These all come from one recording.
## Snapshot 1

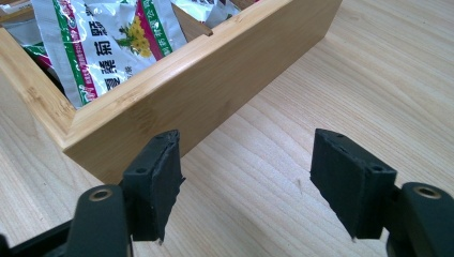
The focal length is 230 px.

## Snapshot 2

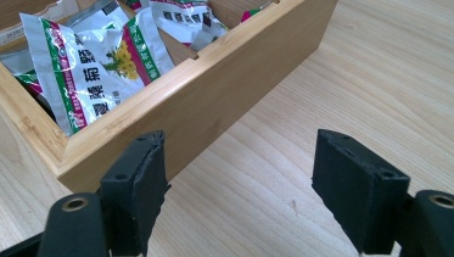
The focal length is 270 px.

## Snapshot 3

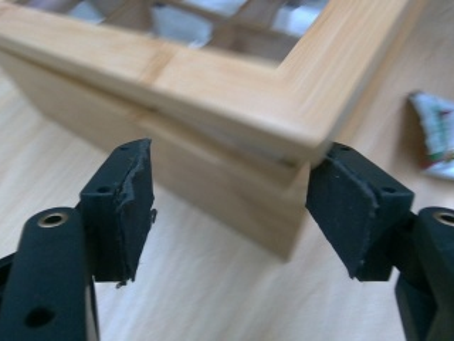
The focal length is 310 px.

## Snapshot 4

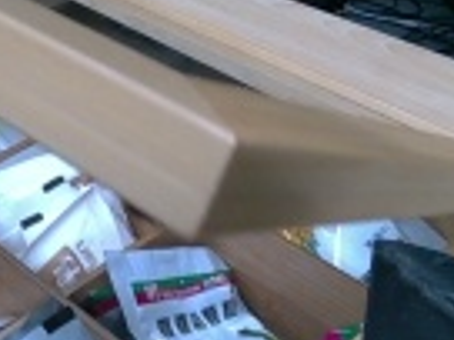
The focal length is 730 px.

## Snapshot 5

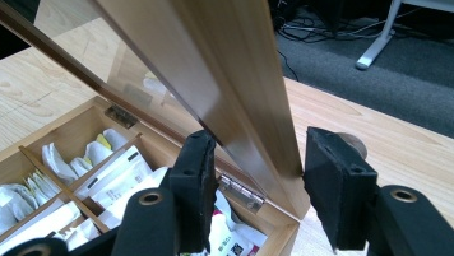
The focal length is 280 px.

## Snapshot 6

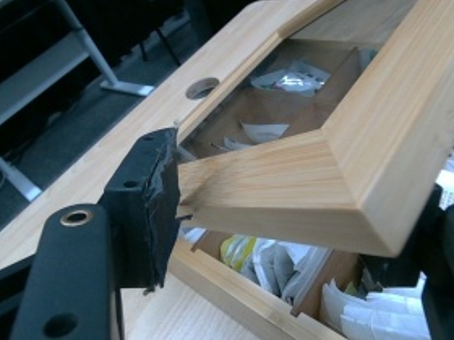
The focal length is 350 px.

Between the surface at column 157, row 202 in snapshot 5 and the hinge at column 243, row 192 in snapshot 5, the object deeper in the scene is the hinge at column 243, row 192 in snapshot 5.
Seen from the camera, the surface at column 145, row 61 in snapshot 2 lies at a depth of 5.7 inches.
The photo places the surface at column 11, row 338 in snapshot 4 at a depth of 7.5 inches.
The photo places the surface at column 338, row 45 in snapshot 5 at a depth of 67.6 inches.
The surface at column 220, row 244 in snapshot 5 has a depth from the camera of 7.4 inches.
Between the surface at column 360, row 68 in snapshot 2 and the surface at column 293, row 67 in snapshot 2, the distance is 2.5 inches.
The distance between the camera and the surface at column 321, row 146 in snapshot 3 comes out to 3.5 inches.
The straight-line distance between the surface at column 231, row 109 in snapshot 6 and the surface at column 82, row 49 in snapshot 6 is 77.0 inches.
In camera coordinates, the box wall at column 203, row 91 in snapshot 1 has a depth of 4.9 inches.
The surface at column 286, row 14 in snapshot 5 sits 72.8 inches from the camera.
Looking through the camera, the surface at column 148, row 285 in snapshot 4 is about 8.5 inches away.
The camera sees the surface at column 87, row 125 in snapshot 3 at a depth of 7.7 inches.
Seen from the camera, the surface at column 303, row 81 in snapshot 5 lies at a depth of 58.2 inches.
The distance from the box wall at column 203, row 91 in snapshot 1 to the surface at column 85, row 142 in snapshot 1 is 2.4 inches.
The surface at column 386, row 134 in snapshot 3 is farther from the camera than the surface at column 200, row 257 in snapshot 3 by 1.3 inches.
